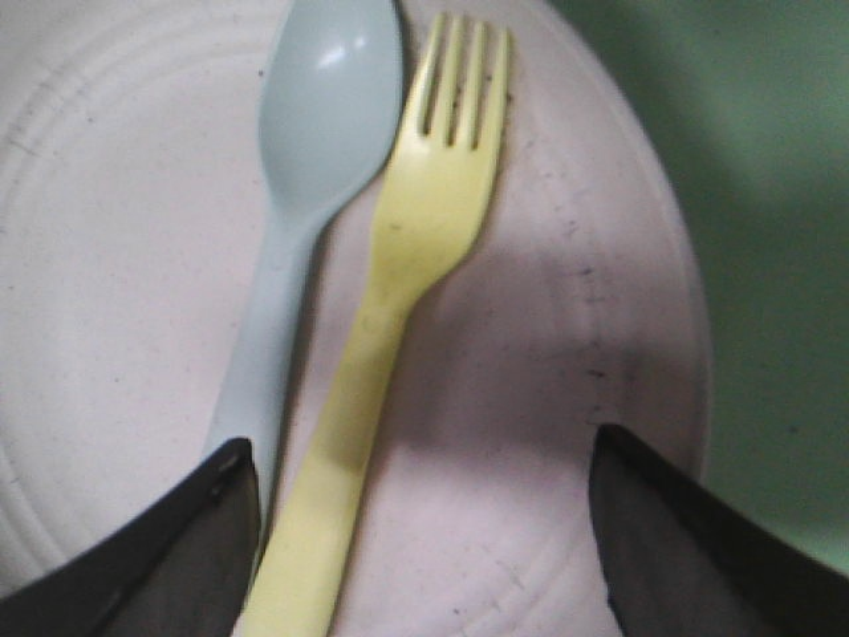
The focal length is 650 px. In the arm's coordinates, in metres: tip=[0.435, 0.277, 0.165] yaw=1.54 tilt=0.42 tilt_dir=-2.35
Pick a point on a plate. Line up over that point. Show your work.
Plate: at (567, 328)
Where the gripper would land: (479, 435)
Offset right in the picture ≈ 0.019 m
Offset up in the picture ≈ 0.025 m
Picture right, in the arm's axes = (cos(yaw), sin(yaw)) = (cos(1.54), sin(1.54)) = (0.031, 1.000)
Picture up, in the arm's axes = (-sin(yaw), cos(yaw)) = (-1.000, 0.031)
Move = offset right × picture right + offset up × picture up = 0.019 × (0.031, 1.000) + 0.025 × (-1.000, 0.031) = (-0.024, 0.020) m
Target = tip + move = (0.435, 0.277) + (-0.024, 0.020) = (0.411, 0.297) m
Distance to move = √((-0.024)² + 0.020²) = 0.031 m
Lined up already (within 0.02 m)? 0.031 ≥ 0.02, so no
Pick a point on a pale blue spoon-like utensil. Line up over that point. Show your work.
Pale blue spoon-like utensil: at (332, 98)
Where the gripper would land: (479, 435)
Offset right in the picture ≈ -0.028 m
Offset up in the picture ≈ 0.074 m
Picture right, in the arm's axes = (cos(yaw), sin(yaw)) = (cos(1.54), sin(1.54)) = (0.031, 1.000)
Picture up, in the arm's axes = (-sin(yaw), cos(yaw)) = (-1.000, 0.031)
Move = offset right × picture right + offset up × picture up = -0.028 × (0.031, 1.000) + 0.074 × (-1.000, 0.031) = (-0.075, -0.026) m
Target = tip + move = (0.435, 0.277) + (-0.075, -0.026) = (0.360, 0.251) m
Distance to move = √((-0.075)² + (-0.026)²) = 0.079 m
Lined up already (within 0.02 m)? 0.079 ≥ 0.02, so no
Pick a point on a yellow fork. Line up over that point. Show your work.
Yellow fork: at (441, 171)
Where the gripper would land: (479, 435)
Offset right in the picture ≈ -0.006 m
Offset up in the picture ≈ 0.058 m
Picture right, in the arm's axes = (cos(yaw), sin(yaw)) = (cos(1.54), sin(1.54)) = (0.031, 1.000)
Picture up, in the arm's axes = (-sin(yaw), cos(yaw)) = (-1.000, 0.031)
Move = offset right × picture right + offset up × picture up = -0.006 × (0.031, 1.000) + 0.058 × (-1.000, 0.031) = (-0.058, -0.004) m
Target = tip + move = (0.435, 0.277) + (-0.058, -0.004) = (0.377, 0.273) m
Distance to move = √((-0.058)² + (-0.004)²) = 0.058 m
Lined up already (within 0.02 m)? 0.058 ≥ 0.02, so no
